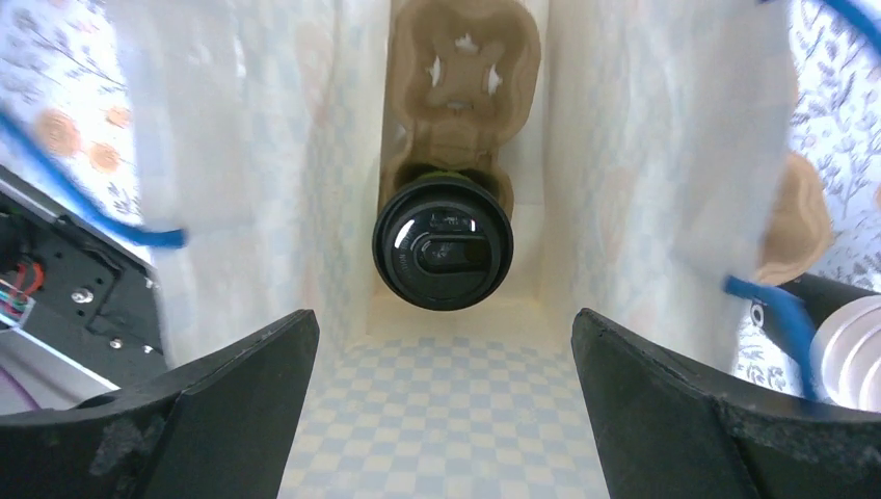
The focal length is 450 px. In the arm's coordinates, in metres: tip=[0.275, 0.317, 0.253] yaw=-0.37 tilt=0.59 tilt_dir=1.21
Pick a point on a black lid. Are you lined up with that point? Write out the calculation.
Black lid: at (442, 233)
Going straight down, the gripper lands at: (446, 227)
Error right in the picture ≈ -0.003 m
Error up in the picture ≈ -0.004 m
Picture right, in the arm's axes = (cos(yaw), sin(yaw)) = (cos(-0.37), sin(-0.37)) = (0.932, -0.362)
Picture up, in the arm's axes = (-sin(yaw), cos(yaw)) = (0.362, 0.932)
Move = error right * picture right + error up * picture up = -0.003 * (0.932, -0.362) + (-0.004) * (0.362, 0.932) = (-0.004, -0.003) m
Target = tip + move = (0.275, 0.317) + (-0.004, -0.003) = (0.271, 0.314) m
Distance to move = sqrt((-0.004)^2 + (-0.003)^2) = 0.005 m
Lined up (within 0.02 m)? 0.005 < 0.02, so yes
